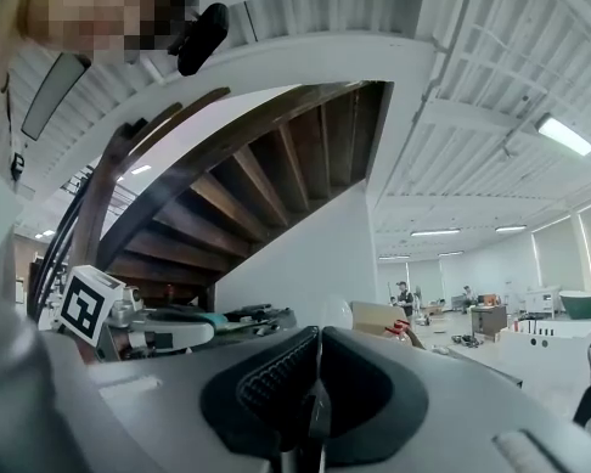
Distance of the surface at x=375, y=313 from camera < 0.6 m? nope
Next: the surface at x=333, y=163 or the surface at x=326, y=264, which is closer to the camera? the surface at x=333, y=163
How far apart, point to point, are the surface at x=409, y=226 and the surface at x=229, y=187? 3.88 m
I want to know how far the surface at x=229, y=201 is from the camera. 1.27 m
